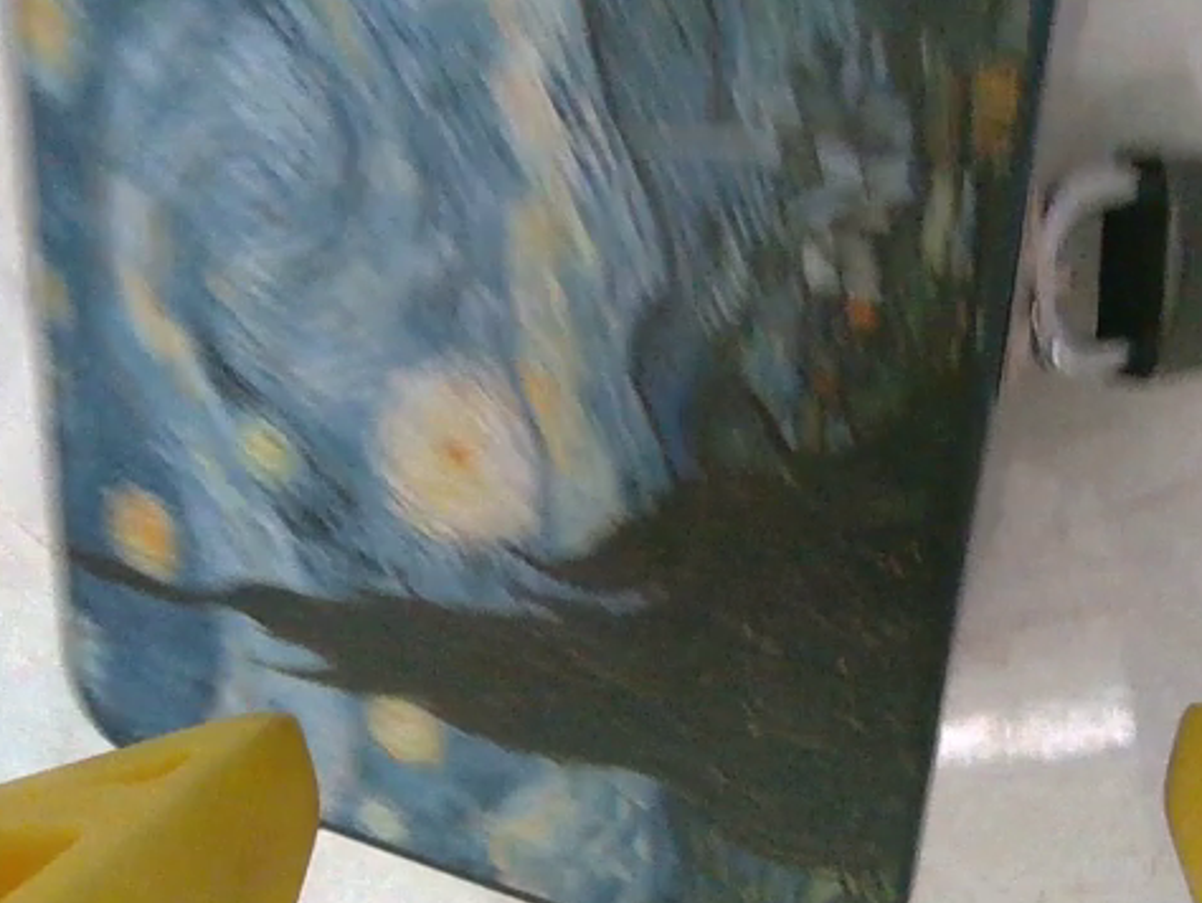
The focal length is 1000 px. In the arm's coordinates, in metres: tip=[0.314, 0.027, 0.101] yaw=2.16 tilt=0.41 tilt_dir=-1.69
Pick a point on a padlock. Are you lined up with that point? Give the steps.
Padlock: pixel (1198, 229)
Where the gripper would land: (789, 672)
Gap right in the image ≈ 0.044 m
Gap up in the image ≈ 0.046 m
Image right, in the arm's axes = (cos(yaw), sin(yaw)) = (cos(2.16), sin(2.16)) = (-0.556, 0.831)
Image up, in the arm's axes = (-sin(yaw), cos(yaw)) = (-0.831, -0.556)
Move = gap right · image right + gap up · image up = 0.044 · (-0.556, 0.831) + 0.046 · (-0.831, -0.556) = (-0.063, 0.011) m
Goal = tip + move = (0.314, 0.027) + (-0.063, 0.011) = (0.251, 0.038) m
Length of the move = √((-0.063)² + 0.011²) = 0.064 m
Lined up (within 0.02 m)? 0.064 ≥ 0.02, so no
